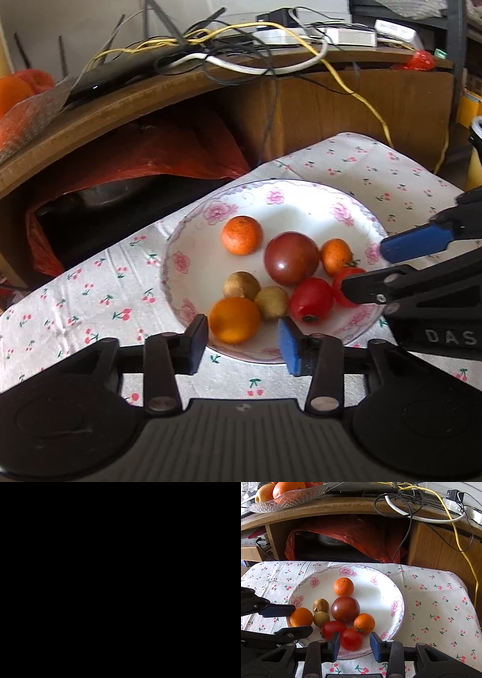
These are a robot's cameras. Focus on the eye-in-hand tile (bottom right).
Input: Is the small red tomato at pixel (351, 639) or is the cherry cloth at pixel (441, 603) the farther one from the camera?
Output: cherry cloth
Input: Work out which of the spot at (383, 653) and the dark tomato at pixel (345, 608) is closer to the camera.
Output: spot at (383, 653)
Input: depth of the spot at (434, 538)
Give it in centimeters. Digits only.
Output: 27.1
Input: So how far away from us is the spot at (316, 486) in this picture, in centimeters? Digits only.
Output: 27.1
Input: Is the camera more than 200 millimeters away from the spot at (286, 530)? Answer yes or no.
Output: Yes
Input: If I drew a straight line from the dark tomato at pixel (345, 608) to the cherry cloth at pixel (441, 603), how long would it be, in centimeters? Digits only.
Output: 18.0
